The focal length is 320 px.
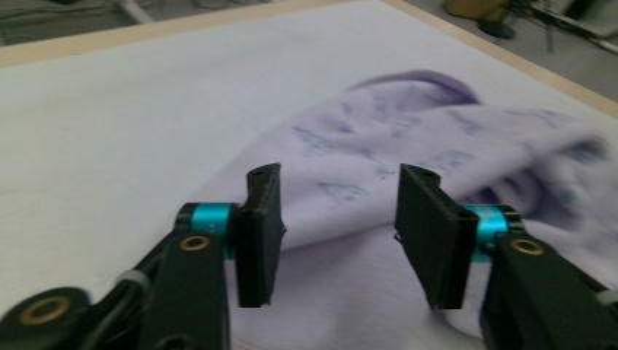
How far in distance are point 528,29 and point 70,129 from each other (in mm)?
3059

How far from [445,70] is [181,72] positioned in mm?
269

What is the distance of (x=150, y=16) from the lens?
155.7 cm

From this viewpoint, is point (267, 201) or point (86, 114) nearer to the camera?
point (267, 201)

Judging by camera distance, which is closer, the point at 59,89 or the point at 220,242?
the point at 220,242

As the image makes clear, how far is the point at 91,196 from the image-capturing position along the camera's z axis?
173 millimetres

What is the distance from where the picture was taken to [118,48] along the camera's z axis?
0.901 ft

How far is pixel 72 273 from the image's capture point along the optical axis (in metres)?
0.145

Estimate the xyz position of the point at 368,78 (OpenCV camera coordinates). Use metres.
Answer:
(0.057, -0.094, 0.307)

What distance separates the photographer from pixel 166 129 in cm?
21.8

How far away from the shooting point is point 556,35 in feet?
7.890

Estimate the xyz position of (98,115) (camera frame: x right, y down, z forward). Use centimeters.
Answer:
(-14.5, -4.1, 21.6)

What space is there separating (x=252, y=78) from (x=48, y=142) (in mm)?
153

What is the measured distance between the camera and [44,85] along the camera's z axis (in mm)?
229

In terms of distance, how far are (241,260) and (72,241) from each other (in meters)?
0.130

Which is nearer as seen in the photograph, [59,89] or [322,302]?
[322,302]

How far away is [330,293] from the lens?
6.18 inches
